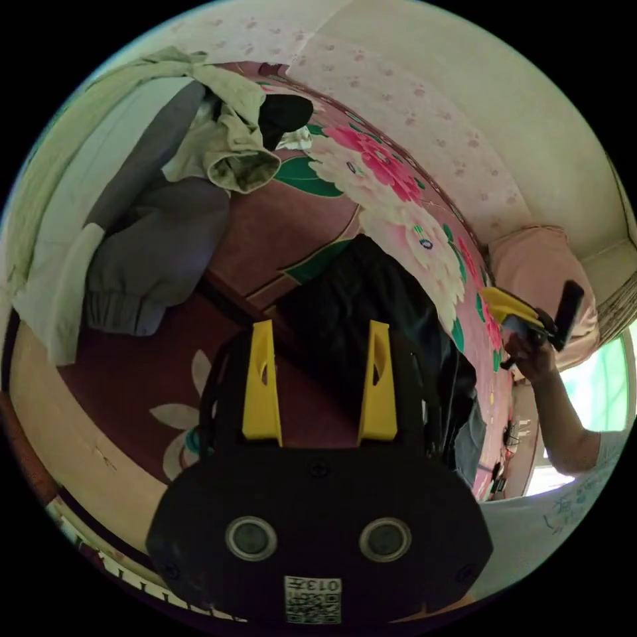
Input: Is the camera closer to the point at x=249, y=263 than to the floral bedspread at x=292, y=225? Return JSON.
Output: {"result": true}
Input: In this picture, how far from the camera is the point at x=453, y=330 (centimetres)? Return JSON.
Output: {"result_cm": 47.9}
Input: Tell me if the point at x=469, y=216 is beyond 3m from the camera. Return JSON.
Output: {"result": false}
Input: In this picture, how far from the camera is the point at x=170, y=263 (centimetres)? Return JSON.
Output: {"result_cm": 12.7}
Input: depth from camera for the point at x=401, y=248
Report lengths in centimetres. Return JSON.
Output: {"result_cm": 44.2}
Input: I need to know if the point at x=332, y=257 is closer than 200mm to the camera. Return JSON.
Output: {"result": false}
